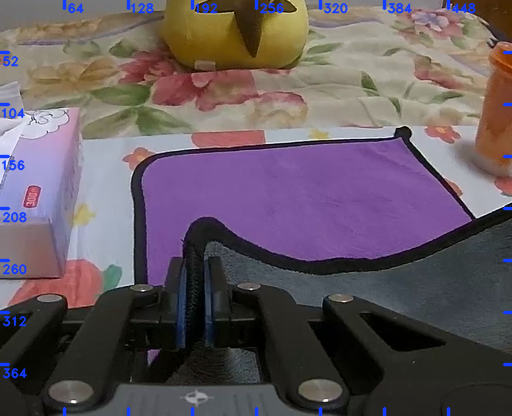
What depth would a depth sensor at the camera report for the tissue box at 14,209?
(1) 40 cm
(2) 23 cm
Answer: 2
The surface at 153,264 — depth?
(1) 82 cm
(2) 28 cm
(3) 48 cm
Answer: 2
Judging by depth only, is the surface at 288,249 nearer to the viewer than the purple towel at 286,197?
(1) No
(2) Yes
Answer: 2
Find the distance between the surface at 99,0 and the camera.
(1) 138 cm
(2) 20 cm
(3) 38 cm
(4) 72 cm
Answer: 1
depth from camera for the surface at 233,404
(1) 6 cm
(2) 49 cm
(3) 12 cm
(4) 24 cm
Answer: 1
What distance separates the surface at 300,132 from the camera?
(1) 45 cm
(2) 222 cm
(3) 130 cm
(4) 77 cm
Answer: 1
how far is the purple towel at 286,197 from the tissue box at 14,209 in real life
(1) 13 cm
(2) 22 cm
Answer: 2
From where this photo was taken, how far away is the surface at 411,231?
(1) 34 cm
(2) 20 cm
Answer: 1
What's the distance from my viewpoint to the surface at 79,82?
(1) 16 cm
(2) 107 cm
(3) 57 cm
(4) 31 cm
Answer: 3
